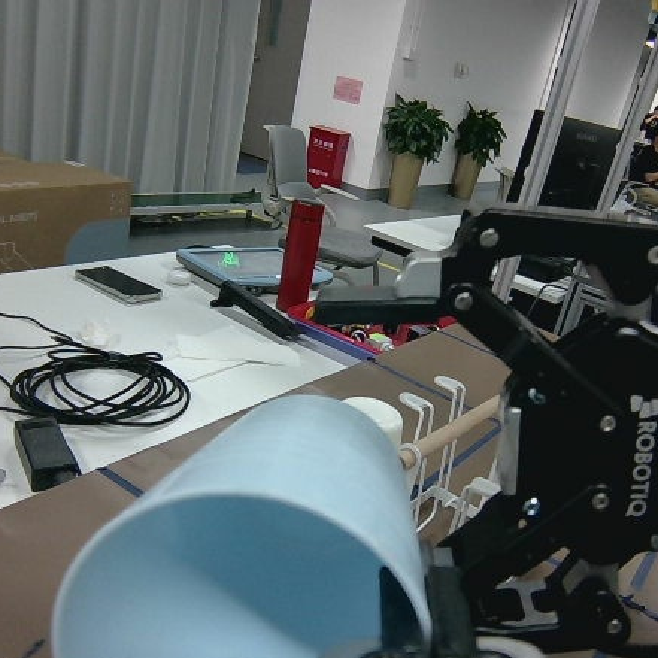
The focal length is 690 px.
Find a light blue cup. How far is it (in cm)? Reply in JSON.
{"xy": [245, 563], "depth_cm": 18.8}
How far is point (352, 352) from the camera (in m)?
1.227
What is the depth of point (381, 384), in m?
0.995
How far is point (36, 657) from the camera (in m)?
0.474
